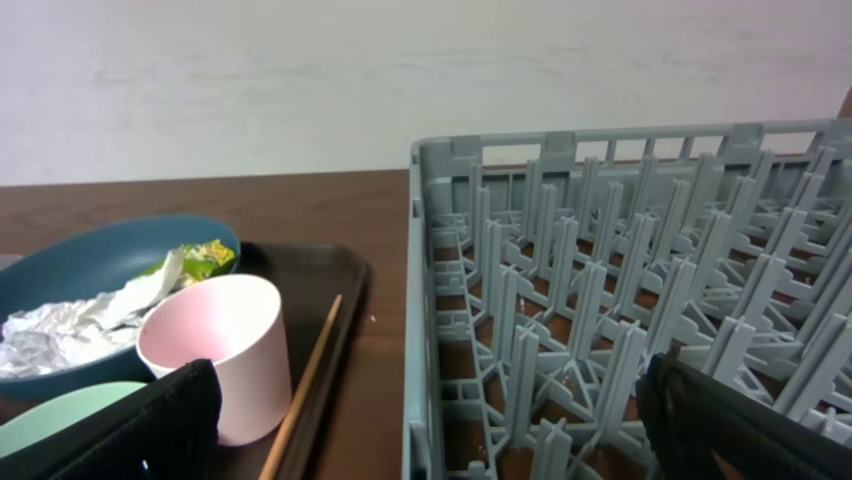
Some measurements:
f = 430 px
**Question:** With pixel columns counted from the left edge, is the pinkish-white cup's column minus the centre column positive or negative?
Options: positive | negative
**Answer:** negative

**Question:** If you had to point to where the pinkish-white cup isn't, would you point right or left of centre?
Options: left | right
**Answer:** right

